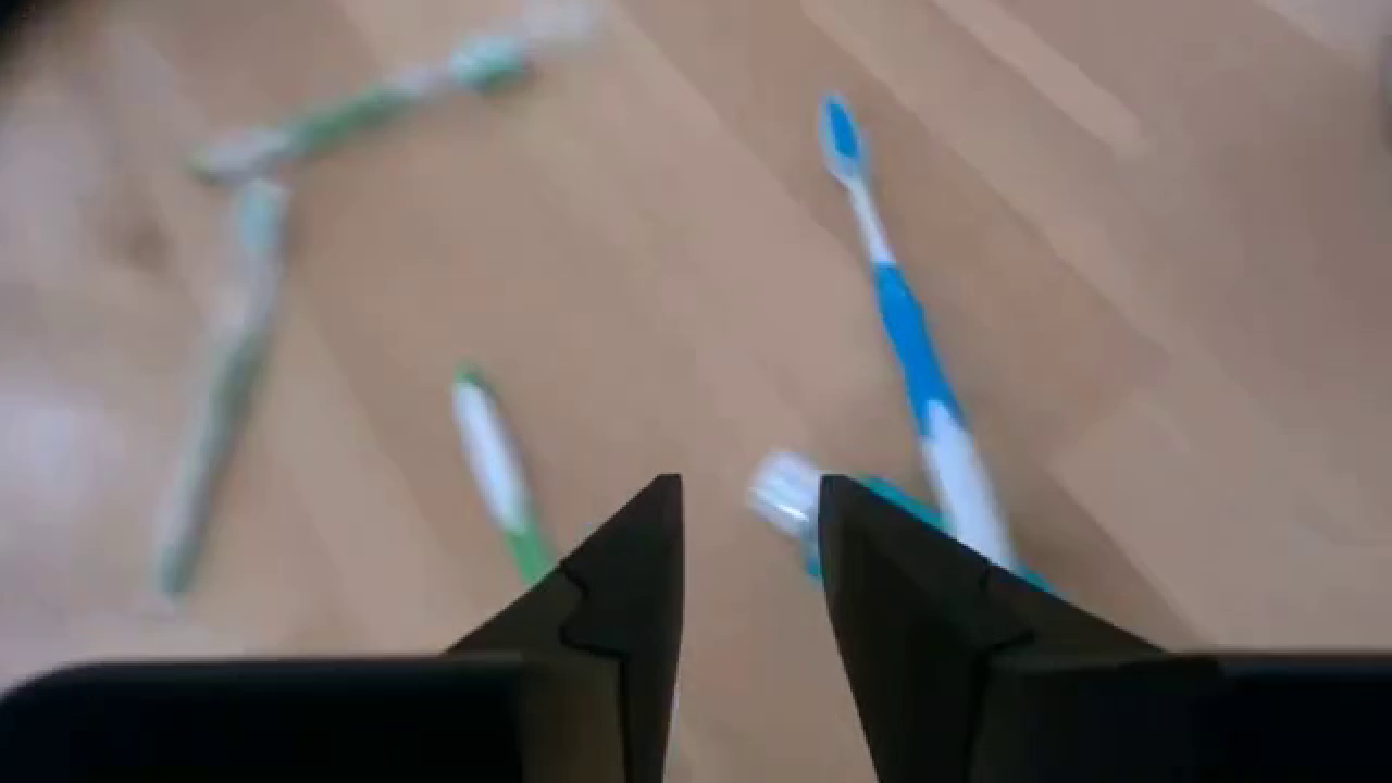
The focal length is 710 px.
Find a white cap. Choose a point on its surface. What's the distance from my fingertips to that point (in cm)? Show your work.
Where the fingertips would meet: pixel (761, 505), depth ≈ 10.9 cm
White cap: pixel (786, 488), depth ≈ 23.4 cm
Forward = object depth − fingertip depth = 23.4 − 10.9 = 12.5 cm
Right of the fingertips ≈ 2.0 cm
Down from the fingertips ≈ 1.6 cm
Straight-line distance = √(forward² + right² + down²) = √(12.5² + 2.0² + 1.6²) = 12.8 cm
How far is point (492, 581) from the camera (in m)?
0.27
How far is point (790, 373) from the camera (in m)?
0.24
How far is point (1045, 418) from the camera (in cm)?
21.6
